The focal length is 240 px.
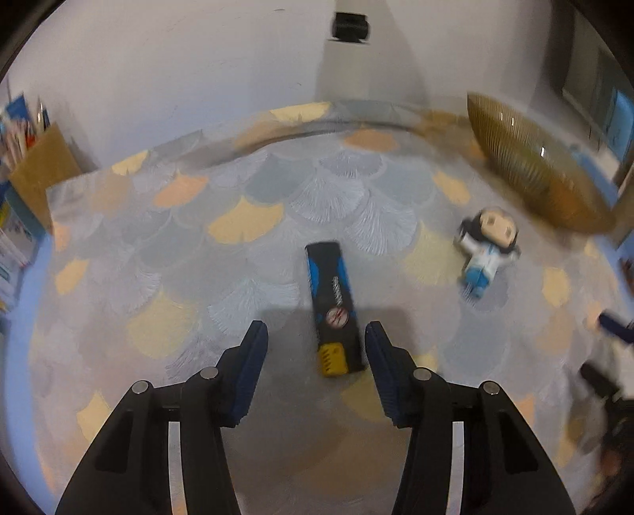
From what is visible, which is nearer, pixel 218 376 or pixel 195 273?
pixel 218 376

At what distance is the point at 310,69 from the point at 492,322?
0.31 meters

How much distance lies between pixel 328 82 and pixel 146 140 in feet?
0.80

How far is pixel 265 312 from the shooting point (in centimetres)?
13.6

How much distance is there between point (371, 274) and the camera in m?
0.15

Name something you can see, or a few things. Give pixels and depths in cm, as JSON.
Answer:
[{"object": "patterned cloth", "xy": [245, 222], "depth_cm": 17.1}]

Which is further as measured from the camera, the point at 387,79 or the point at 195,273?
the point at 387,79

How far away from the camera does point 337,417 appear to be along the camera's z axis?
0.345 ft

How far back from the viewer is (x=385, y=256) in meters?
0.15

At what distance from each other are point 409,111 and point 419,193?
0.387 feet

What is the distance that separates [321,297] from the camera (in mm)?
132

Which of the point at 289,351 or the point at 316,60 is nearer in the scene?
the point at 289,351

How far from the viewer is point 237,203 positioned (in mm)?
181

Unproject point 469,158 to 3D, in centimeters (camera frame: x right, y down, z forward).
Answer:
(19.2, -13.1, 23.6)

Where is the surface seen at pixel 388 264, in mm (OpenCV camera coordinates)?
(48, 0, 153)

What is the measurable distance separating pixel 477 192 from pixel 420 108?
11.7cm

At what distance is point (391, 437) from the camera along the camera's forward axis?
0.321 ft

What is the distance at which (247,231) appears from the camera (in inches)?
6.54
